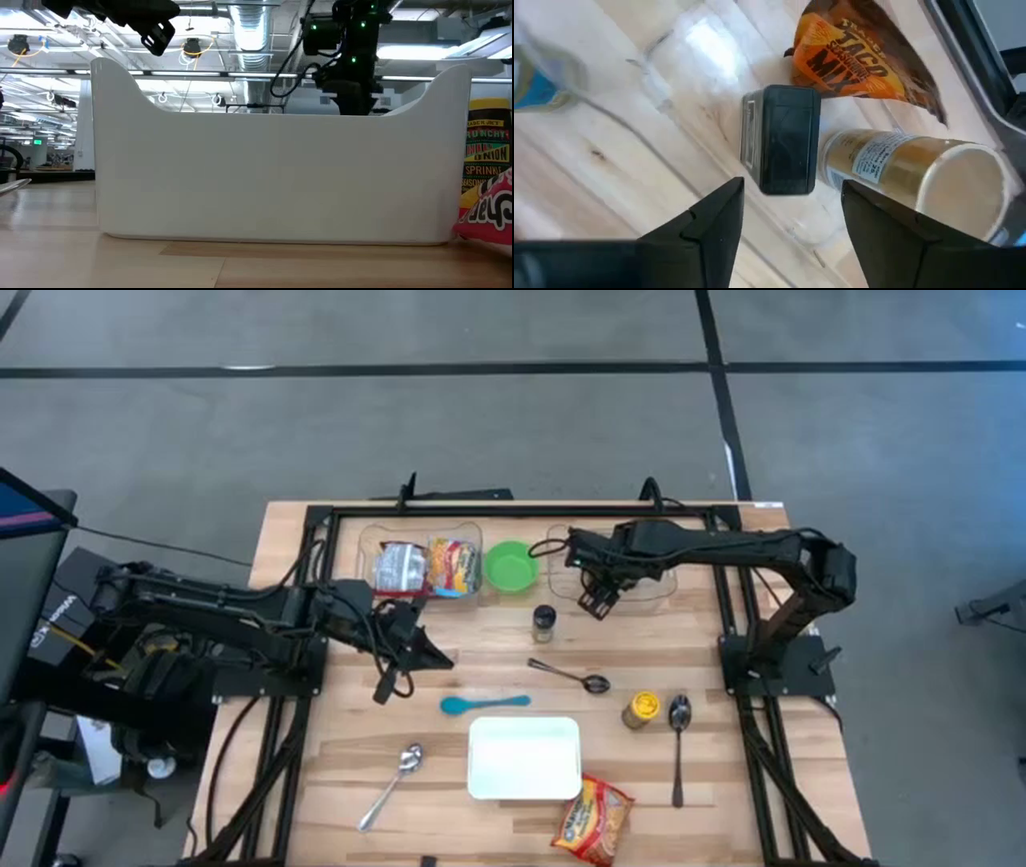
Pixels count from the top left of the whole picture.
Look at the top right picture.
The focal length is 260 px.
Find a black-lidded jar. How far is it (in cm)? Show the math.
Location: (782, 140)
Endpoints: (776, 196), (783, 84)
Span in pixels = √((783 - 776)² + (196 - 84)²) = 112 px
True span ≈ 5.7 cm
Distance = focal length · true span / span in pixels = 260 · 5.7 / 112 = 13.2 cm
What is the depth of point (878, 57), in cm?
13.0
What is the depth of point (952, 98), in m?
0.260
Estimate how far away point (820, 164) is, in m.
0.231
